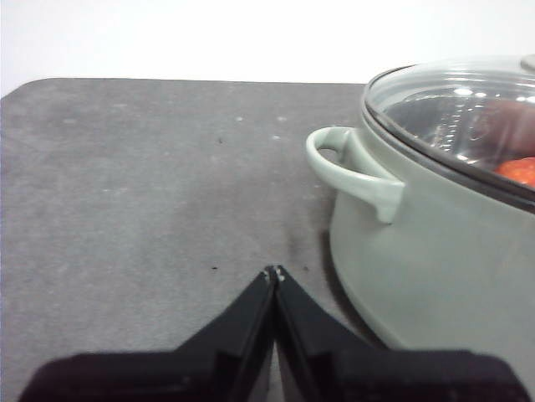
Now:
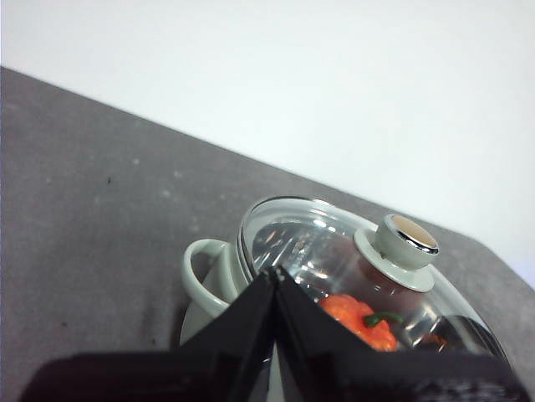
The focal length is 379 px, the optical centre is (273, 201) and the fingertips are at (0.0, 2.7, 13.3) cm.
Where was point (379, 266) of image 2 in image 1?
out of view
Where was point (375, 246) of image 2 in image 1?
out of view
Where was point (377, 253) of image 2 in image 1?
out of view
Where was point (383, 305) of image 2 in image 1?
out of view
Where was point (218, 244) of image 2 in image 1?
[342, 130]
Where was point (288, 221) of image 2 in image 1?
[421, 98]
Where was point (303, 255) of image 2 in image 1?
[452, 138]
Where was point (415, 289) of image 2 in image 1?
out of view
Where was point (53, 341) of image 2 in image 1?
[209, 284]
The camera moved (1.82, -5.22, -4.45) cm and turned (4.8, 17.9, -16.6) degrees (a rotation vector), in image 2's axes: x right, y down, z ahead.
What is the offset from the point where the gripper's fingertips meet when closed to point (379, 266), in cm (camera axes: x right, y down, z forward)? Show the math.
Match in image 1: out of view, so can't triangulate
Depth ≈ 27.4 cm
Right of the camera = (x − centre x) × depth / focal length = (379 − 273) × 27.4 / 379 = 7.7 cm
Down from the camera = (y − centre y) × depth / focal length = (266 − 201) × 27.4 / 379 = 4.7 cm
From the fingertips = (right, down, depth) − fingertips = (7.7, 4.7, 27.4) − (0.0, 2.7, 13.3) = (7.7, 2.0, 14.1) cm
If I closed now, would that point be between the fingertips? no
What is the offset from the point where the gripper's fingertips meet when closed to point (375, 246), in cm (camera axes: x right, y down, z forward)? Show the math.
Match in image 1: out of view, so can't triangulate
Depth ≈ 28.7 cm
Right of the camera = (x − centre x) × depth / focal length = (375 − 273) × 28.7 / 379 = 7.7 cm
Down from the camera = (y − centre y) × depth / focal length = (246 − 201) × 28.7 / 379 = 3.4 cm
From the fingertips = (right, down, depth) − fingertips = (7.7, 3.4, 28.7) − (0.0, 2.7, 13.3) = (7.7, 0.7, 15.4) cm
If I closed now, would that point be between the fingertips? no
